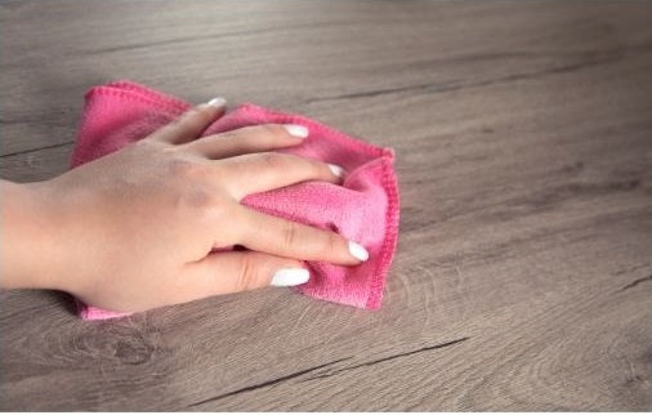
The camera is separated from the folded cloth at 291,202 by 50.9 cm.
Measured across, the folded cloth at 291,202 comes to 18.5 cm.
